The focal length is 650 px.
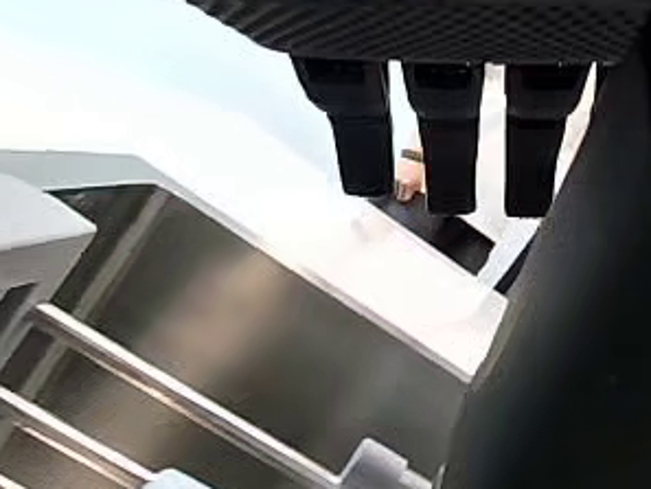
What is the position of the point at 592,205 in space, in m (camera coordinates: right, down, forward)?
(0.022, -0.003, 0.051)

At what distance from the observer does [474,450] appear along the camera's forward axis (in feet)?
0.222

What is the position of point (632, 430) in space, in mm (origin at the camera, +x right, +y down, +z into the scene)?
(25, 16, 50)

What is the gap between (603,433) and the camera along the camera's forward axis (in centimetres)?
5.2

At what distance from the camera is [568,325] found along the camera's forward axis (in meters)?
0.053

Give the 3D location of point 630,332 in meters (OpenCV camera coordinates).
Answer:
(0.024, 0.007, 0.048)

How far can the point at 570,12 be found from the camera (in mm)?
59

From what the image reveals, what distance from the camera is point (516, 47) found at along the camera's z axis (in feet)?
0.233

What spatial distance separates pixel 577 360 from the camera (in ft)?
0.171

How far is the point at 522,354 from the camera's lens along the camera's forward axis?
5.9 cm

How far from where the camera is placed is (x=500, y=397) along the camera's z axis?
6.3 cm

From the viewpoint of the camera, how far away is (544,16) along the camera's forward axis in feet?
0.200
